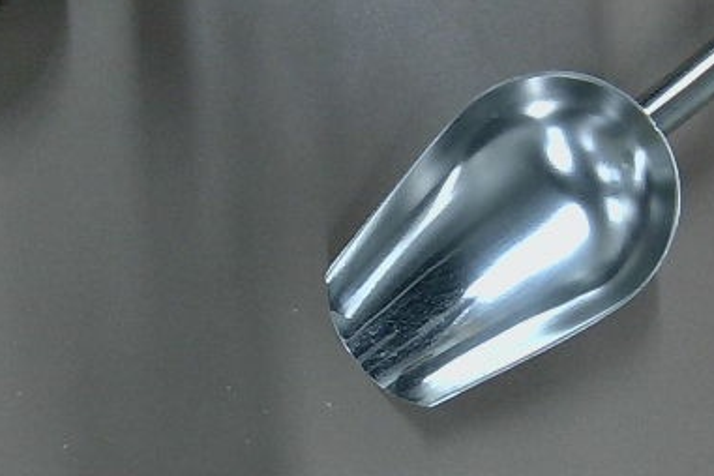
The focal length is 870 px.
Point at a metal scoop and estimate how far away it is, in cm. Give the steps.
Location: (525, 225)
Opposite edges: (527, 76), (676, 225)
Apparent size = √((676 − 527)² + (225 − 76)²) = 211 px
True size ≈ 8.1 cm
Distance = focal length × true size ÷ apparent size = 870 × 8.1 ÷ 211 = 33.4 cm
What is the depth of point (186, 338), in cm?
37.4
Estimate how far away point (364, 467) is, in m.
0.371
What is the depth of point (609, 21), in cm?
37.3
